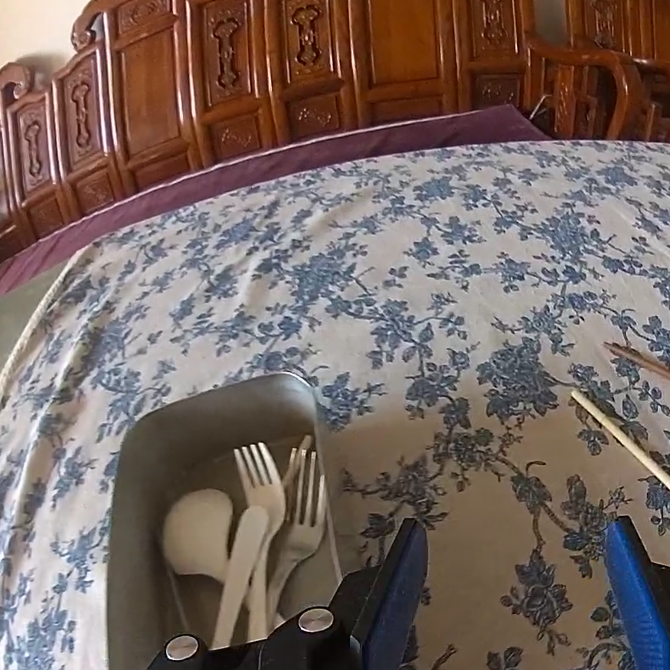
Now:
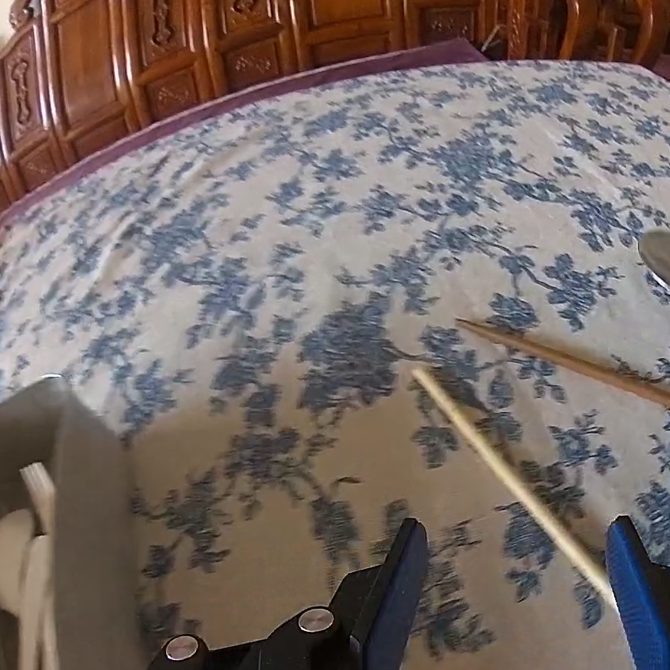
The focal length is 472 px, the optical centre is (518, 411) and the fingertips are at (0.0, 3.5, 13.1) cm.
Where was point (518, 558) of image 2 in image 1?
[656, 509]
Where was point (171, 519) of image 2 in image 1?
[386, 493]
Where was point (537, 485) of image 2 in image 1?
[662, 466]
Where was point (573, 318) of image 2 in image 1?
[667, 361]
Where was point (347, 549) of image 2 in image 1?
[544, 507]
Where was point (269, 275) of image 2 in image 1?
[432, 317]
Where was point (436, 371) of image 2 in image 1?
[585, 394]
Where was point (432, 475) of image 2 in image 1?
[594, 459]
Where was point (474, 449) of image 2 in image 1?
[620, 443]
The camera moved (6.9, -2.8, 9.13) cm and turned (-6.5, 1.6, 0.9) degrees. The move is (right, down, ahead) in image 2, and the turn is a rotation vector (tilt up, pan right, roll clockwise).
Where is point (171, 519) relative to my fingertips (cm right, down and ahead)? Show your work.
Same point in image 1: (386, 493)
Lens distortion: too large to triangulate
Depth by eye ≈ 15.5 cm
Right of the camera ≈ -14.6 cm
Down from the camera ≈ 4.5 cm
From the fingertips = (right, down, depth) - fingertips = (-14.6, 4.5, 15.5) - (0.0, 3.5, 13.1) = (-14.6, 1.0, 2.4) cm
Between the fingers? no
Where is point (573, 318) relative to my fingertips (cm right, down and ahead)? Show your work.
Same point in image 1: (667, 361)
Lens distortion: too large to triangulate
Depth by eye ≈ 22.7 cm
Right of the camera = (x - centre x) · depth / focal length = (573 - 518) · 22.7 / 472 = 2.6 cm
Down from the camera = (y - centre y) · depth / focal length = (318 - 411) · 22.7 / 472 = -4.5 cm
From the fingertips = (right, down, depth) - fingertips = (2.6, -4.5, 22.7) - (0.0, 3.5, 13.1) = (2.6, -8.0, 9.6) cm
Between the fingers? no
